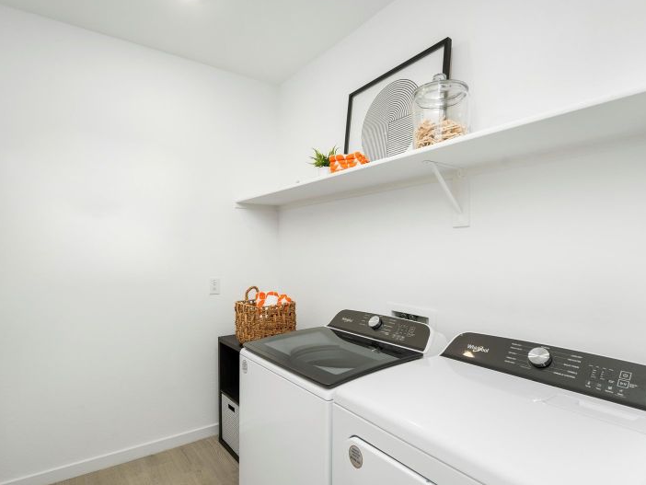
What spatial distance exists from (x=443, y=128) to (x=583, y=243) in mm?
590

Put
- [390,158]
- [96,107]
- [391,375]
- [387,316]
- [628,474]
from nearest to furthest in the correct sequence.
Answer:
[628,474]
[391,375]
[390,158]
[387,316]
[96,107]

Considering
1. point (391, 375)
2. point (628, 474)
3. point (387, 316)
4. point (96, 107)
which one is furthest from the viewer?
point (96, 107)

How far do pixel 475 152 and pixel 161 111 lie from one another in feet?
6.24

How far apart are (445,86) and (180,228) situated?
68.1 inches

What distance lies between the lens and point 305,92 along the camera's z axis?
2475mm

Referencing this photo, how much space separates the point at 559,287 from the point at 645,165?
422 mm

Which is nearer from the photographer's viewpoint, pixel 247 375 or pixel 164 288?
pixel 247 375

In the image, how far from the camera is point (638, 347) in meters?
1.05

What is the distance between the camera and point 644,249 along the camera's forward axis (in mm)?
1047

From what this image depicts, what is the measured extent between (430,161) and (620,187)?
1.88ft

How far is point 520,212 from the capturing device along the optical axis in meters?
1.31

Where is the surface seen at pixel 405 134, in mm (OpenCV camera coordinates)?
(371, -484, 1662)

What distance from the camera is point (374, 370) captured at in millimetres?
1168

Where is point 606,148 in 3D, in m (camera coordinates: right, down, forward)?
(0.87, -0.29, 1.13)

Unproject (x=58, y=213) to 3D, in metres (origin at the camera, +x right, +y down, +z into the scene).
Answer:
(-1.43, -0.16, 1.96)

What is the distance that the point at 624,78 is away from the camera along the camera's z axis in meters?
1.09

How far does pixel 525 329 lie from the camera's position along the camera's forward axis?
1275 mm

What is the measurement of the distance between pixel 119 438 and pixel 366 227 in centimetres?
190

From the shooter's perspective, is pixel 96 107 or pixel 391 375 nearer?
pixel 391 375

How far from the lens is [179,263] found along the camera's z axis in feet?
7.58

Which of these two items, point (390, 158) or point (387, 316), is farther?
point (387, 316)

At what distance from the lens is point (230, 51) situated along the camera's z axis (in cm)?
229
